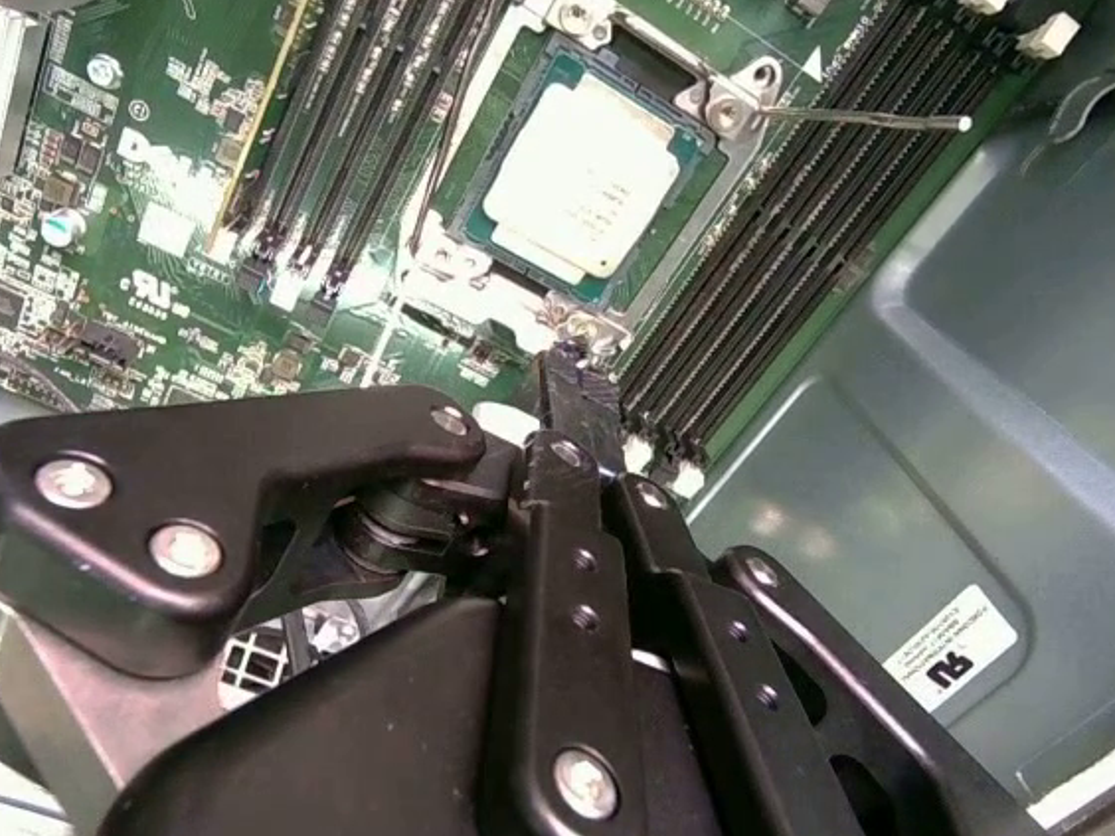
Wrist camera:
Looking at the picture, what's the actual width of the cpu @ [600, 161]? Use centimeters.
Probably around 4.3 centimeters.
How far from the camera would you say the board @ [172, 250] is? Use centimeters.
Close to 22.2 centimeters.
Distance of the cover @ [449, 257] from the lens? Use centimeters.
21.9 centimeters, roughly.
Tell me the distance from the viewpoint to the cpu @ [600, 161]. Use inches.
Around 8.1 inches.
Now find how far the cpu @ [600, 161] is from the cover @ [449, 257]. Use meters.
It comes to 0.048 meters.
